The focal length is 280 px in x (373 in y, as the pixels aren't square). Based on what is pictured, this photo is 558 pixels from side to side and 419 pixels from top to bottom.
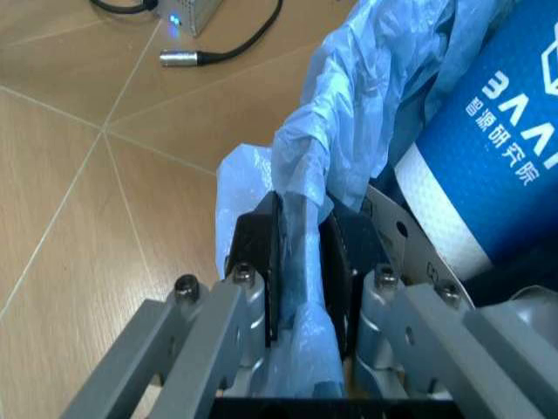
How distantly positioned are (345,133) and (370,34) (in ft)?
0.107

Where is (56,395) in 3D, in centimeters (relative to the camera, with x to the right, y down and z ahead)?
(-20.3, 12.7, 25.8)

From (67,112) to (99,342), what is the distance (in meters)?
0.221

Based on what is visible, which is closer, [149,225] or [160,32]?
[149,225]

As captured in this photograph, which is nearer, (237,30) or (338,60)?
(338,60)

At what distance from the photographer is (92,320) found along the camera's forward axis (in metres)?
0.282

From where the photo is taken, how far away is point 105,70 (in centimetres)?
38.1

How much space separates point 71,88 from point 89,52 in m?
0.051

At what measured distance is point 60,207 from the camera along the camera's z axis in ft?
1.026

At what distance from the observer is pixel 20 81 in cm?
35.3

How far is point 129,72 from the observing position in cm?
38.7

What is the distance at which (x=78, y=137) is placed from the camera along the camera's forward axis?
13.51 inches

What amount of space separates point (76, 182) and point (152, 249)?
0.108 m

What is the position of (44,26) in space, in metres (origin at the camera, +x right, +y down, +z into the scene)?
(-0.320, -0.189, 0.388)

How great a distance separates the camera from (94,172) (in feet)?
1.090

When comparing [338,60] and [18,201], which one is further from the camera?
[18,201]

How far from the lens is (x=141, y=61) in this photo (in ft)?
1.301

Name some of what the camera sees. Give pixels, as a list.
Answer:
- blue cup [497, 148]
